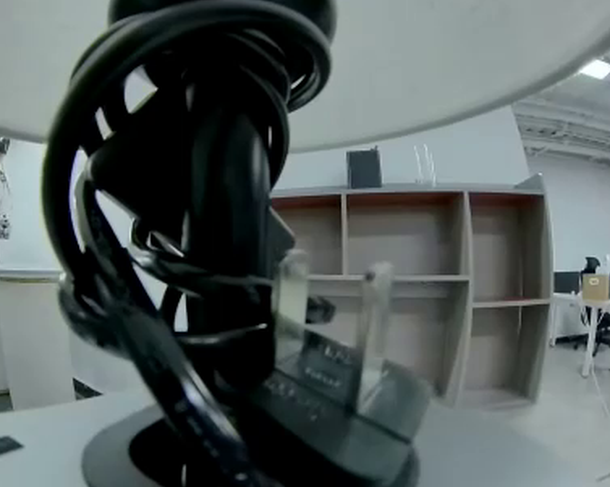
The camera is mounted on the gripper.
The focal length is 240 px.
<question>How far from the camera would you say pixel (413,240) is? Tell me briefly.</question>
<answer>Depth: 0.700 m.</answer>
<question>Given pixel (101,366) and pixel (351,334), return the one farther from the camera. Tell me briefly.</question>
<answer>Pixel (101,366), it's more distant.</answer>
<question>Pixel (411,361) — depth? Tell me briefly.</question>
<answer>About 0.662 m from the camera.</answer>
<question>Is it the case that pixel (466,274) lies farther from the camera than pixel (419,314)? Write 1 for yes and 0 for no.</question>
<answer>0</answer>
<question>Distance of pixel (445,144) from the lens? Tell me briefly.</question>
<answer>Looks like 0.725 m.</answer>
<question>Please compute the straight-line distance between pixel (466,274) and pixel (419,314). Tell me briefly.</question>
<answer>The distance is about 0.183 m.</answer>
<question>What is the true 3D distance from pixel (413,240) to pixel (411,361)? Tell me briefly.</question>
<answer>~0.345 m</answer>
